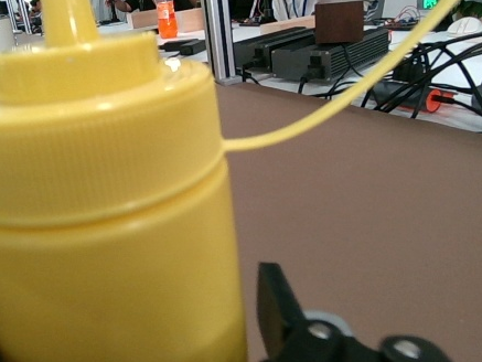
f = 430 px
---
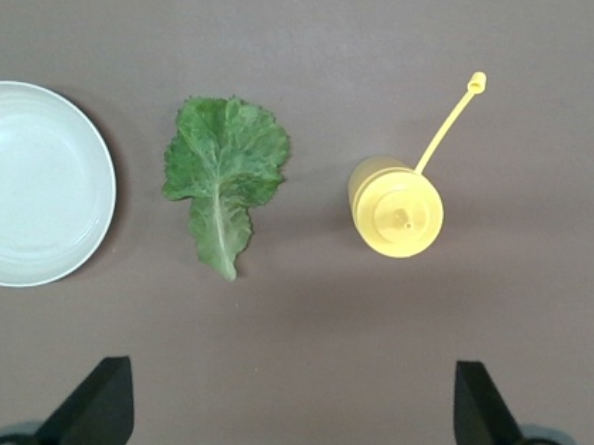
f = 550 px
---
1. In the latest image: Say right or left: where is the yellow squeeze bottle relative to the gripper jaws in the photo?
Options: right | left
right
